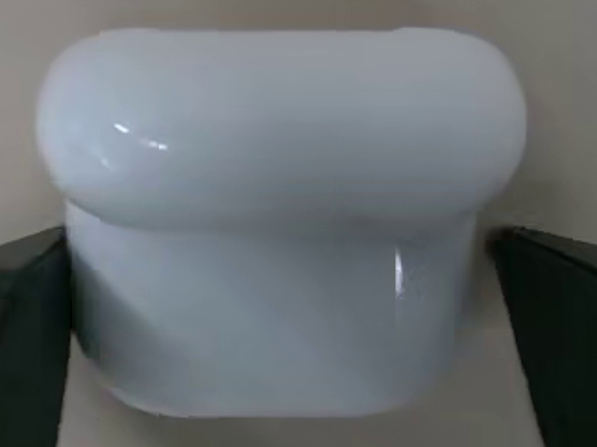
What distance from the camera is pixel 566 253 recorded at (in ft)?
0.280

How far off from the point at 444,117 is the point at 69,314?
50 mm

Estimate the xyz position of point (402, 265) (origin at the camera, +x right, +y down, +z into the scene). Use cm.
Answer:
(1.2, 0.5, 8.6)

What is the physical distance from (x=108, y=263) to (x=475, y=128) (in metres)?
0.043

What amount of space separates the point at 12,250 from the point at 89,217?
1.0 centimetres

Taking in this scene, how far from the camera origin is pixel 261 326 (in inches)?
3.39

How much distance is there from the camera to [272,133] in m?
0.072

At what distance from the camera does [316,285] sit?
0.279ft

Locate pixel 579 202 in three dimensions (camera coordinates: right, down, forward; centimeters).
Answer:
(3.5, -0.3, 9.6)

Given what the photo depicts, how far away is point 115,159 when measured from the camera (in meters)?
0.071

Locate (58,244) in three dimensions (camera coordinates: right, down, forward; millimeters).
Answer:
(-29, 3, 85)

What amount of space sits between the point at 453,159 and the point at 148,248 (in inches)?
1.36

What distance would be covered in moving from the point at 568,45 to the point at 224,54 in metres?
0.043

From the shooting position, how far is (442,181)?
0.076 meters

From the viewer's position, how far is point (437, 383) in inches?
3.71

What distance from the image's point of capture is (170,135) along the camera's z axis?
0.232 ft

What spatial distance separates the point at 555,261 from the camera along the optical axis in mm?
86
